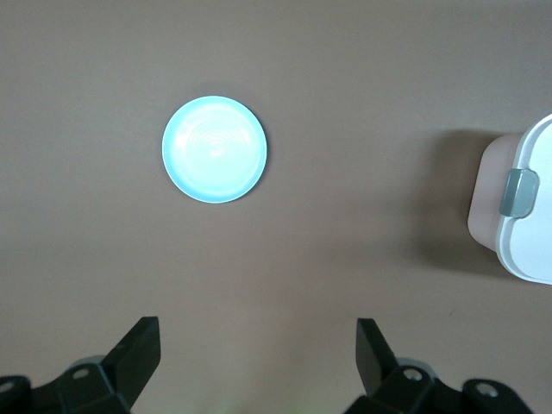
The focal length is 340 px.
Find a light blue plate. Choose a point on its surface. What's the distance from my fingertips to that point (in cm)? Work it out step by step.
Where the fingertips would meet: pixel (257, 337), depth ≈ 16.4 cm
Light blue plate: pixel (213, 138), depth ≈ 59.2 cm
Forward = object depth − fingertip depth = 59.2 − 16.4 = 42.8 cm
Right of the fingertips ≈ -10.5 cm
Down from the fingertips ≈ -19.0 cm
Straight-line distance = √(forward² + right² + down²) = √(42.8² + (-10.5)² + (-19.0)²) = 48.0 cm
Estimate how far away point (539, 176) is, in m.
0.441
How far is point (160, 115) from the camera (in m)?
0.595
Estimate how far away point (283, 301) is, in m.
0.640
